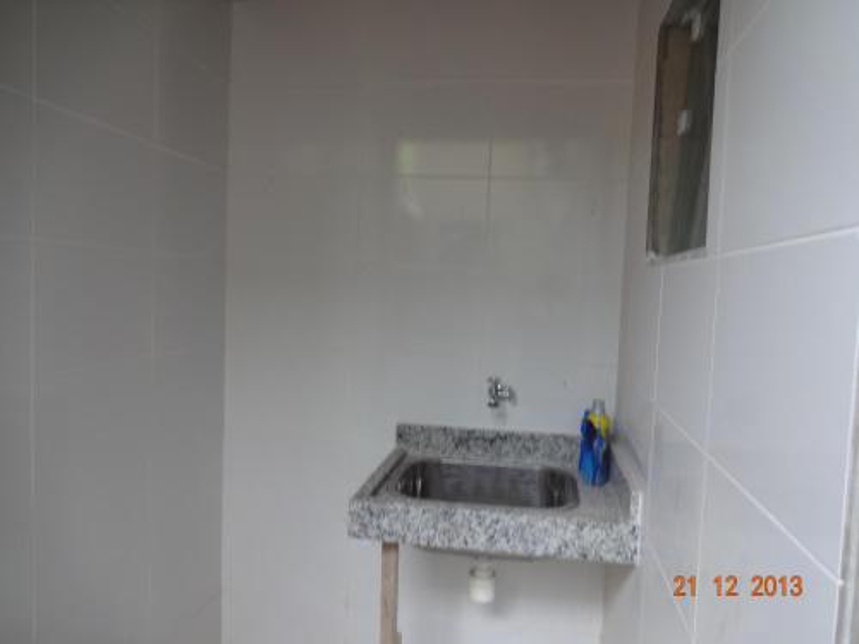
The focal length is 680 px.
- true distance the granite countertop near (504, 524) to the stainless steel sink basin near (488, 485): 1.4ft.
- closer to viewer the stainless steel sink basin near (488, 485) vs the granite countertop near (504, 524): The granite countertop.
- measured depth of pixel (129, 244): 5.3ft.
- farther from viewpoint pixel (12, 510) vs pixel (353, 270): Pixel (353, 270).
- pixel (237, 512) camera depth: 6.7ft.
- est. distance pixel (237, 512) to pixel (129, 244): 2.9ft.
